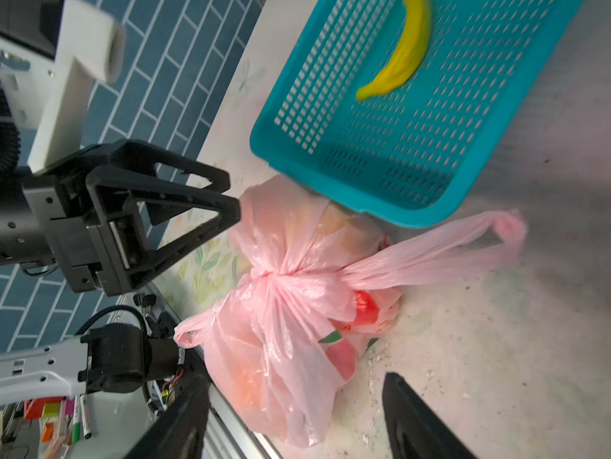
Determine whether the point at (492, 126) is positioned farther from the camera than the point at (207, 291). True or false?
False
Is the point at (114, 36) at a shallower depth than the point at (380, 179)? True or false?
True
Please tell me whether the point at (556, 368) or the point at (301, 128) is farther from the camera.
The point at (301, 128).
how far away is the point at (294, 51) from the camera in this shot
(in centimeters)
Estimated at 32.7 centimeters.
